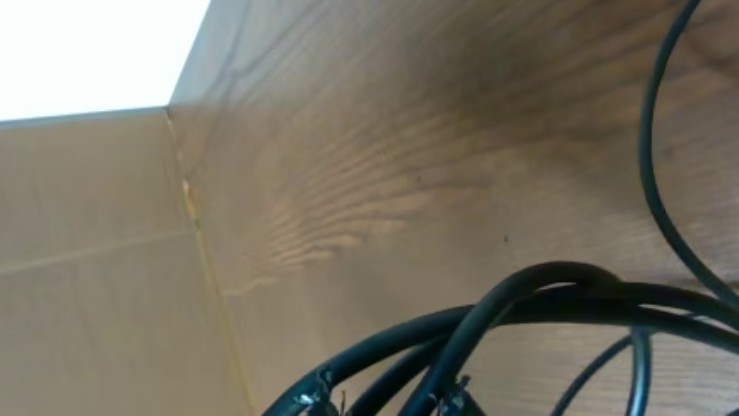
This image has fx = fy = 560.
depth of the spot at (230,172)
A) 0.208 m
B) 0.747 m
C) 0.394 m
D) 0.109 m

B

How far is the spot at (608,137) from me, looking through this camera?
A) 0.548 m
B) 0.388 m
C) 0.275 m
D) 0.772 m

C

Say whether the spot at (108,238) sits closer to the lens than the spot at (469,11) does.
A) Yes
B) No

B

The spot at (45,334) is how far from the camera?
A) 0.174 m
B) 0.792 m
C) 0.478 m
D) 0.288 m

B

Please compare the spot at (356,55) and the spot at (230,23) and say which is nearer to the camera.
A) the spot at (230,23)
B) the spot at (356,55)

B

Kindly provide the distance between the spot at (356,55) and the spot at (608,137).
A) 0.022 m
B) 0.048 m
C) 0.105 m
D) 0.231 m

D

